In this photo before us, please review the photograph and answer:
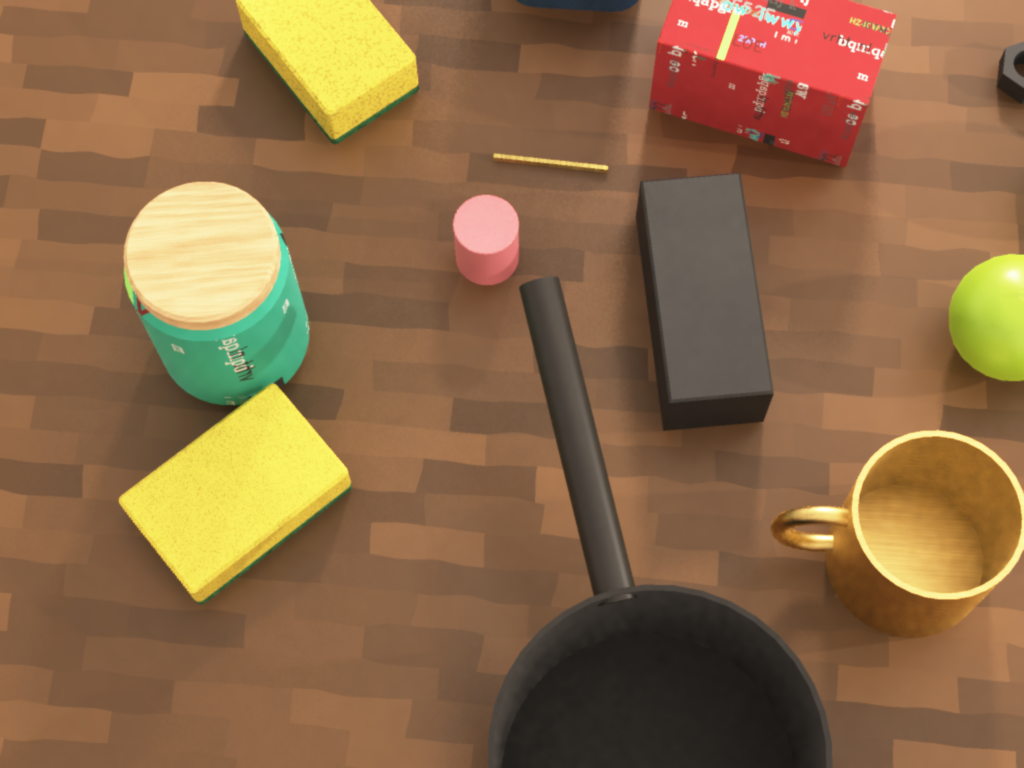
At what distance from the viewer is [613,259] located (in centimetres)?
110.6

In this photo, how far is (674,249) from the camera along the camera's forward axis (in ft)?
3.45

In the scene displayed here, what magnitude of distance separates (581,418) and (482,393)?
13.4 cm

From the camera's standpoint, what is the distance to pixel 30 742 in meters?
1.01

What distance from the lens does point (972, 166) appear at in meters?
1.13

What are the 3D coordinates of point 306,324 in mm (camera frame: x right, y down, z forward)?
(-119, -34, 1072)

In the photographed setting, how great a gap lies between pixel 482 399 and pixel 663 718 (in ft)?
0.69

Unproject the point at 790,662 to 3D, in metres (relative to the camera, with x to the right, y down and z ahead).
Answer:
(0.140, 0.140, 0.932)

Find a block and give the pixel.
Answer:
(703, 302)

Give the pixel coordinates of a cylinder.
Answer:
(486, 239)

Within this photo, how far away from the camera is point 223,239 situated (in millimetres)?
973

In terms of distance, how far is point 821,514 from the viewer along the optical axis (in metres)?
0.97

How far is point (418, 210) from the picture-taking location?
3.669ft

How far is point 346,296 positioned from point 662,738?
1.044 ft

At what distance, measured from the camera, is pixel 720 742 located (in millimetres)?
1003

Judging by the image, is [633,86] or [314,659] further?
[633,86]

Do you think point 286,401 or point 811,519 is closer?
point 811,519

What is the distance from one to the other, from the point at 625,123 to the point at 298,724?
1.356ft
